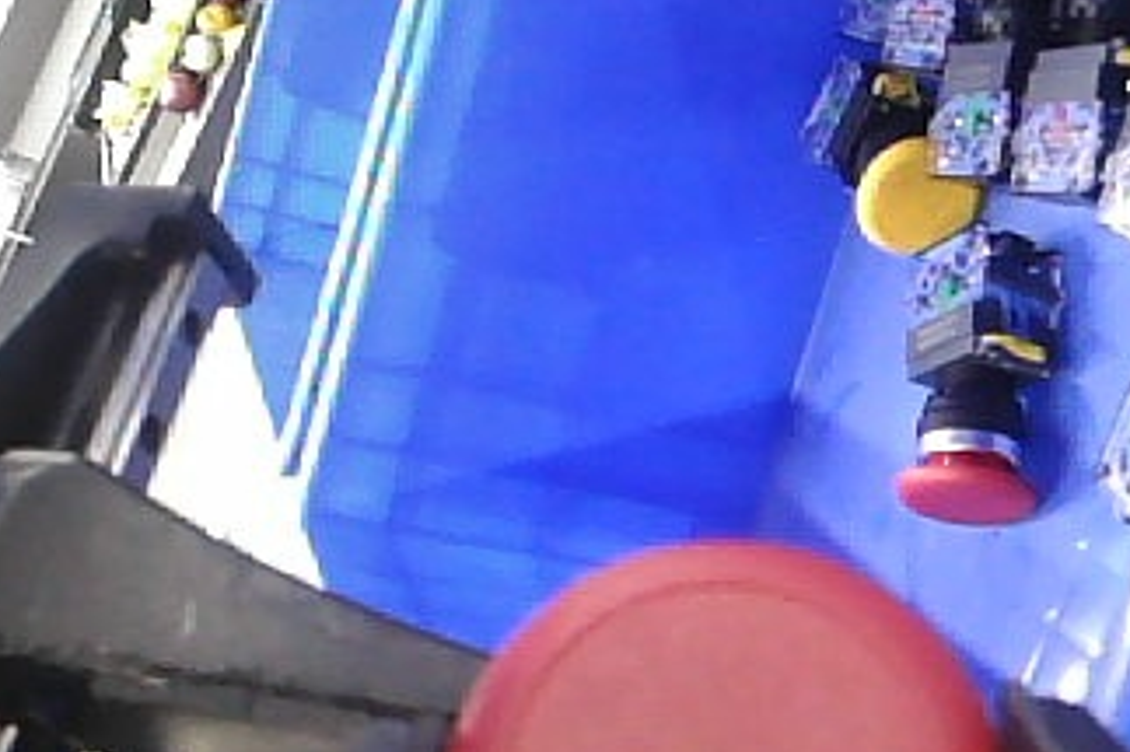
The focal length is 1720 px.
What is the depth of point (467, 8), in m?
0.548
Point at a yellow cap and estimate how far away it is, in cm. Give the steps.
Position in the image: (914, 208)
Edge pixels: (878, 247), (935, 177)
Apparent span = √((935 − 878)² + (247 − 177)²) = 90 px
True span ≈ 2.7 cm
Depth = focal length × true span / apparent span = 1720 × 2.7 / 90 = 51.6 cm
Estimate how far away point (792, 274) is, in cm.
60.0
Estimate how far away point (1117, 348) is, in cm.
44.1
